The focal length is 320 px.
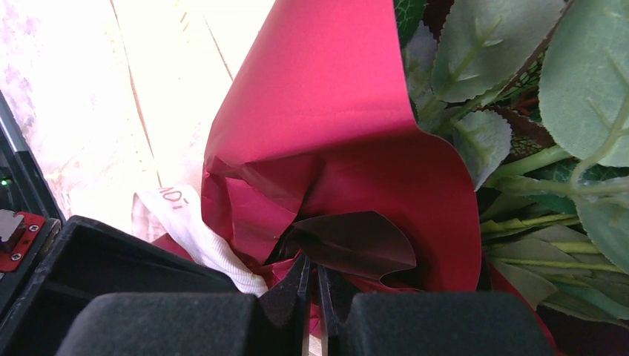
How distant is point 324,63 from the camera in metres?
0.065

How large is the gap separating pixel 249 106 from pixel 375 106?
3.7 cm

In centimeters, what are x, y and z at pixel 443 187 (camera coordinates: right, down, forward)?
(2.9, 0.1, 7.5)

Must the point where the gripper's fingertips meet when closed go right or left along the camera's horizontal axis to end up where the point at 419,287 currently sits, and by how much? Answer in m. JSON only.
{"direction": "right", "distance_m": 0.035}

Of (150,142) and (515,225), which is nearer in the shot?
(515,225)

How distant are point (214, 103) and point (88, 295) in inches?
4.54

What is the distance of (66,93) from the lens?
0.298 metres

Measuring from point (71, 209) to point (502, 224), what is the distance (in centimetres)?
41.3

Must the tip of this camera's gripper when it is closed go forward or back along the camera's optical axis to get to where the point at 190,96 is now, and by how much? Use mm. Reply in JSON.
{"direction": "forward", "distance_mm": 50}

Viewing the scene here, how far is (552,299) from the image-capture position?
10.7 centimetres

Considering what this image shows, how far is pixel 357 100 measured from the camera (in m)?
0.061

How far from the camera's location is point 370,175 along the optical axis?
0.082m

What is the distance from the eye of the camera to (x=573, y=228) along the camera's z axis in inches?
3.87

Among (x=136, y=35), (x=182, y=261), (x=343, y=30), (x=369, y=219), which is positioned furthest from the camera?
(x=136, y=35)

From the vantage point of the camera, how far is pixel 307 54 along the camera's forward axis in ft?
0.220

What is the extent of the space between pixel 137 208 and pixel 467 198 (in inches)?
10.20

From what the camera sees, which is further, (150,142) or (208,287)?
(150,142)

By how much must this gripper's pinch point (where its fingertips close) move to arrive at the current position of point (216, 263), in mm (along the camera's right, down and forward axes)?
(-45, 1, 0)

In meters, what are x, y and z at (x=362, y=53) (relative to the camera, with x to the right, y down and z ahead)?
(0.008, -0.024, 0.059)

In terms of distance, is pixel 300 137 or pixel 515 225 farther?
pixel 515 225

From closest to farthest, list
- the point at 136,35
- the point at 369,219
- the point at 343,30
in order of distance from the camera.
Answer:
the point at 343,30
the point at 369,219
the point at 136,35

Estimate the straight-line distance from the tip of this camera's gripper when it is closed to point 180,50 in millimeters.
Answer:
149

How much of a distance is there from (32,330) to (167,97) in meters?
0.151

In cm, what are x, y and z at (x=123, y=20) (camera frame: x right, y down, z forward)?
(-13.7, -11.2, 22.1)

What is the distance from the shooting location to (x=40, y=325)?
3.89 inches

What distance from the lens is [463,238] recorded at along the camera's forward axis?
0.268 ft

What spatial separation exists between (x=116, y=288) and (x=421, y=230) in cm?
10.9
